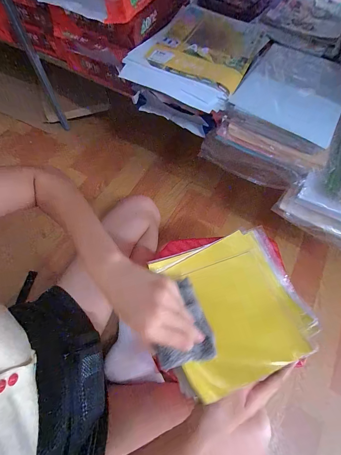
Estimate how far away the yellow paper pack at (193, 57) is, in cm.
48.7
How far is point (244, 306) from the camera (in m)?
0.34
